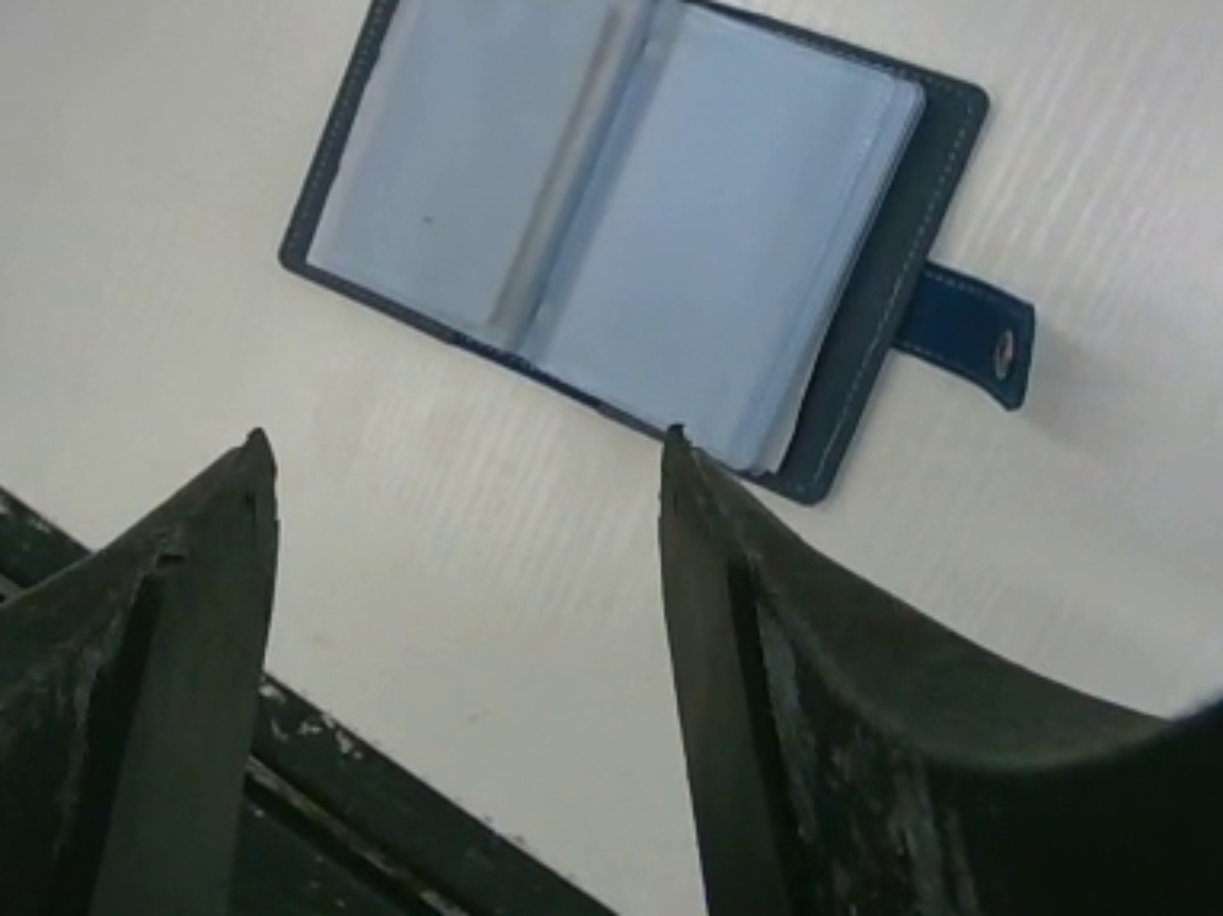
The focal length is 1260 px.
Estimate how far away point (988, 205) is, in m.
0.282
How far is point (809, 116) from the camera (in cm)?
28.6
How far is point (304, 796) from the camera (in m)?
0.350
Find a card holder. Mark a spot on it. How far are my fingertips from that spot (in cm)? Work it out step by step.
Where the fingertips would meet: pixel (465, 479), depth ≈ 14.9 cm
Card holder: pixel (653, 196), depth ≈ 30.1 cm
Forward = object depth - fingertip depth = 30.1 - 14.9 = 15.2 cm
Right of the fingertips ≈ 3.9 cm
Down from the fingertips ≈ -4.8 cm
Straight-line distance = sqrt(forward^2 + right^2 + down^2) = sqrt(15.2^2 + 3.9^2 + (-4.8)^2) = 16.4 cm
